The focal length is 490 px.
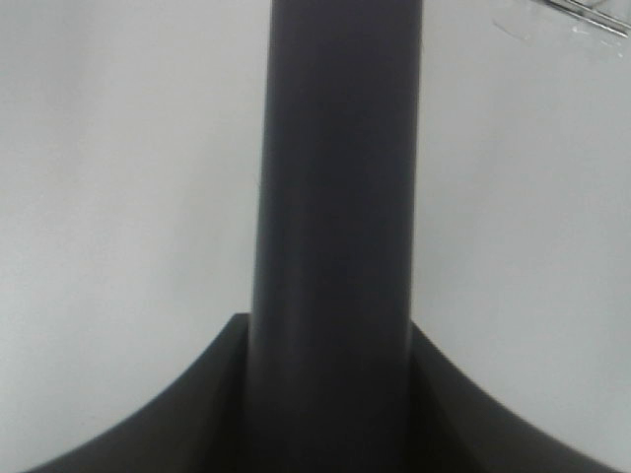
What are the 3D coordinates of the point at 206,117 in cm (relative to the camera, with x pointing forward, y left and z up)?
(26.8, 5.9, 5.5)

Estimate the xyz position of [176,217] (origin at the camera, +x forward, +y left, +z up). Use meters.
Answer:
(0.270, 0.076, 0.001)

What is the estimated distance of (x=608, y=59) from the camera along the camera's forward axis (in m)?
0.33

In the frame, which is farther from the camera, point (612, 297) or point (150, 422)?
point (612, 297)

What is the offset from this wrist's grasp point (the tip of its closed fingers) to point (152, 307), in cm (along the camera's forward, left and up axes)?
(15.1, 9.0, -1.7)

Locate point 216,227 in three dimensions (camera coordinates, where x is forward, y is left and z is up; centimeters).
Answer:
(27.6, 5.5, -0.4)

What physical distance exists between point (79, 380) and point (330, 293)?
9.50 inches

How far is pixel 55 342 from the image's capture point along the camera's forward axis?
0.859 ft

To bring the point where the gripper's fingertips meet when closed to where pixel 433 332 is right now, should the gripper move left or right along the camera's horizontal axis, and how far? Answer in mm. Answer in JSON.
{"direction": "right", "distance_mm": 75}

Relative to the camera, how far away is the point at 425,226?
307mm

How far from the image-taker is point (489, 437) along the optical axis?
68mm

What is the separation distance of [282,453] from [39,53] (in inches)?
9.65

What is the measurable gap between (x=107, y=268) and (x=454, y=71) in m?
0.23

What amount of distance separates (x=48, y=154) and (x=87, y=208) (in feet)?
0.11

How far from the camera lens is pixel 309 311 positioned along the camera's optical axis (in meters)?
0.08

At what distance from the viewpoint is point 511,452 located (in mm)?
64

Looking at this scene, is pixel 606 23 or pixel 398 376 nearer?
pixel 398 376

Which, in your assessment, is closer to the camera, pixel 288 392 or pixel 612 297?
pixel 288 392

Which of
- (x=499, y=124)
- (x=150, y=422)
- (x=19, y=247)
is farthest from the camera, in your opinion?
(x=499, y=124)

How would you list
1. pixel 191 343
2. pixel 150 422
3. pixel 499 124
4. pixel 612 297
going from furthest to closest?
pixel 612 297 > pixel 499 124 > pixel 191 343 > pixel 150 422

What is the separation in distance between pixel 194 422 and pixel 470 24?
29.5 cm

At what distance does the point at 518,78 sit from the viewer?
313 millimetres

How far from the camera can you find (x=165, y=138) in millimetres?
264

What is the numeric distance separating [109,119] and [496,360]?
27.8cm

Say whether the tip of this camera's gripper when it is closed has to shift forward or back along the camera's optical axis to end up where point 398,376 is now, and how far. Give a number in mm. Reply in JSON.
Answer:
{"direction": "back", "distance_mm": 33}

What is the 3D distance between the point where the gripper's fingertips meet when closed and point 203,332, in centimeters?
17.5

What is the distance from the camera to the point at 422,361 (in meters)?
0.09
